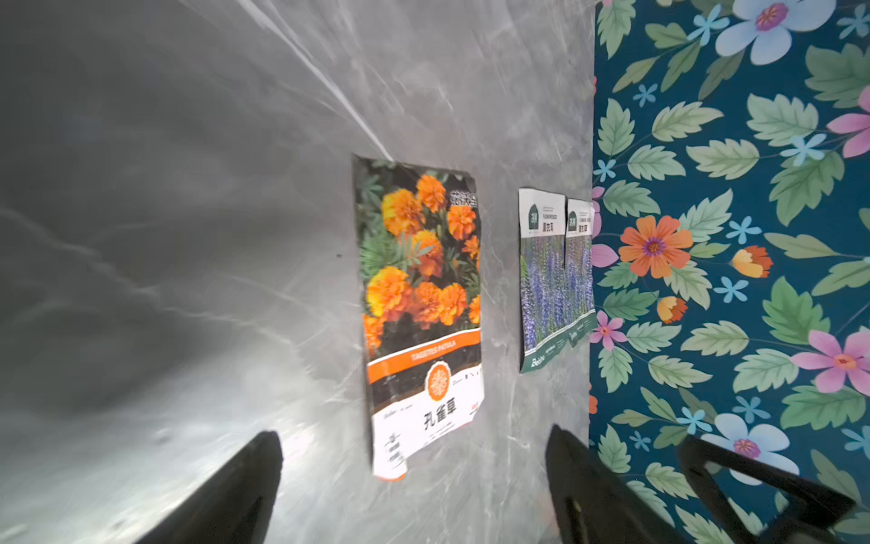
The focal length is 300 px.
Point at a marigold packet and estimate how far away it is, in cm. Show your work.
Position in the image: (418, 218)
Opposite edges: (414, 165), (432, 441)
Size in pixels = sqrt((432 - 414)^2 + (441 - 165)^2) = 277 px
Real size ≈ 17.6 cm
Depth = focal length * real size / size in pixels = 300 * 17.6 / 277 = 19.1 cm
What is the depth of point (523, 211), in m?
0.294
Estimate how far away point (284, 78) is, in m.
0.134
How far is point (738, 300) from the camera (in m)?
0.401
